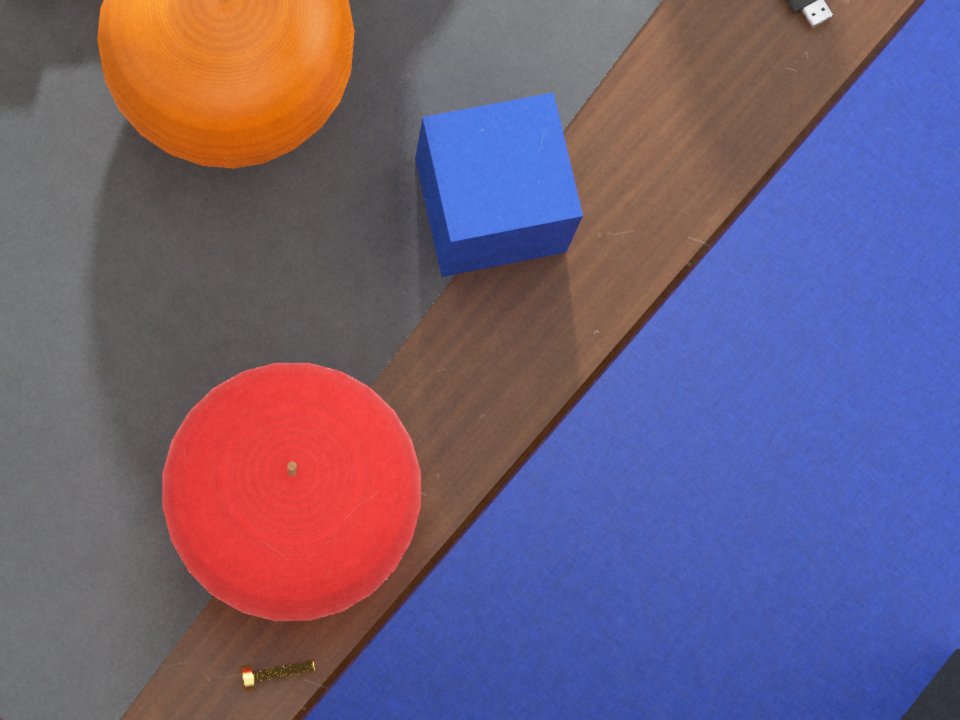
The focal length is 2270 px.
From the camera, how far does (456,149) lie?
2.222ft

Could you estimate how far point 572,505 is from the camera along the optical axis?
1594 mm

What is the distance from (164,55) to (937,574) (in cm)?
106.5

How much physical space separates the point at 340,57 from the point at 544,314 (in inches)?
4.16

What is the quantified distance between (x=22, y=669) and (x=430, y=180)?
0.191 meters

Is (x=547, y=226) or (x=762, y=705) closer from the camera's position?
(x=547, y=226)

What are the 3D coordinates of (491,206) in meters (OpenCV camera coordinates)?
(0.003, -0.046, 0.675)

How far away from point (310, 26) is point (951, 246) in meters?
1.072

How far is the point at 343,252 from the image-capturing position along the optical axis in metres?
0.712

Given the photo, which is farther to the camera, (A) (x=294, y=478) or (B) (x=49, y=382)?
(B) (x=49, y=382)

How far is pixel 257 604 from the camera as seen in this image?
64.0 cm

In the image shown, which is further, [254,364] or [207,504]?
[254,364]

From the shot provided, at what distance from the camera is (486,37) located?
0.731m

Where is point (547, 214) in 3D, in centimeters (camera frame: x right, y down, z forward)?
(2.0, -4.3, 67.5)

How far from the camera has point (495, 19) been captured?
0.732 metres

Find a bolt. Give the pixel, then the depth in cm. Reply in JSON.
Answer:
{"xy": [271, 673], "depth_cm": 67.8}

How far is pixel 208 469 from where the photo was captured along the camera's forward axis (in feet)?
2.069

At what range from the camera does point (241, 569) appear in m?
0.631
